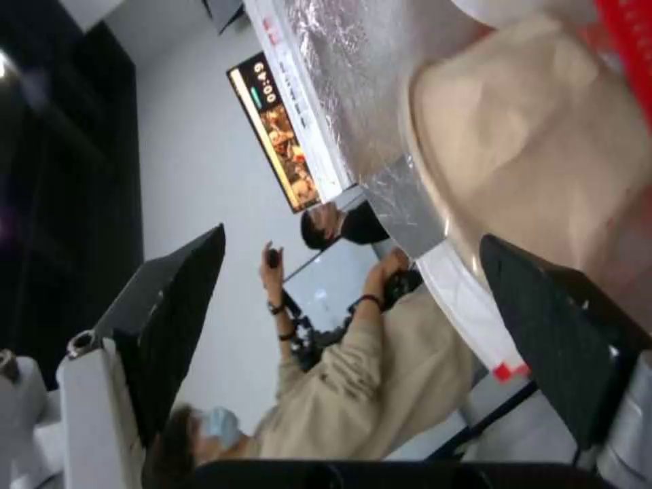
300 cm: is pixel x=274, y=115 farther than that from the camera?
no

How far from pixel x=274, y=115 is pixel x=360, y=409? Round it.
87 cm

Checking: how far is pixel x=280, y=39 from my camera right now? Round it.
32 cm

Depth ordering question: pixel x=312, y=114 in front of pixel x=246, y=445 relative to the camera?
yes

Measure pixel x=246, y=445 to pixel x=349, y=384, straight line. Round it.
36 cm

